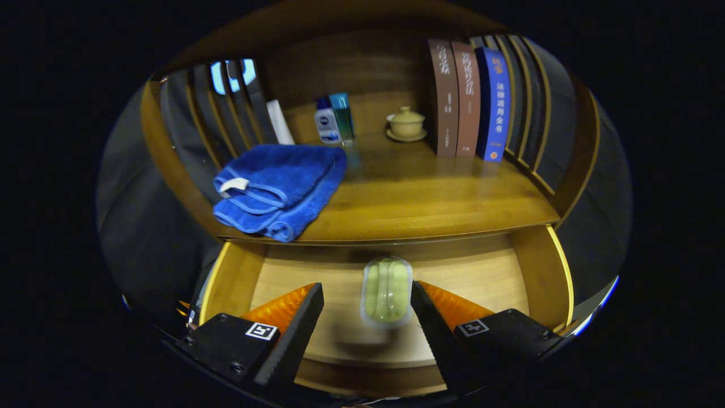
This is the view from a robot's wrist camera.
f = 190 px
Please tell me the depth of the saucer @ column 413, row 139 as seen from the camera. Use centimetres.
Around 34.6 cm
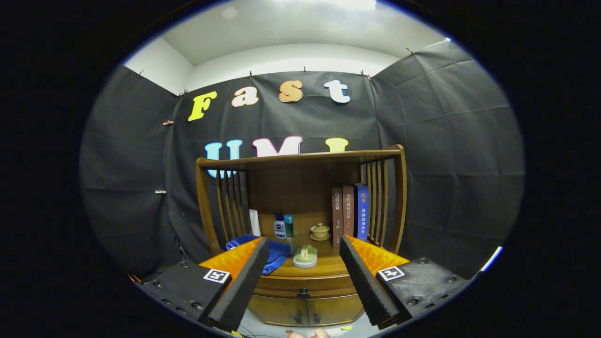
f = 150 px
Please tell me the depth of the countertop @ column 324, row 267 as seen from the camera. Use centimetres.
Around 38.2 cm
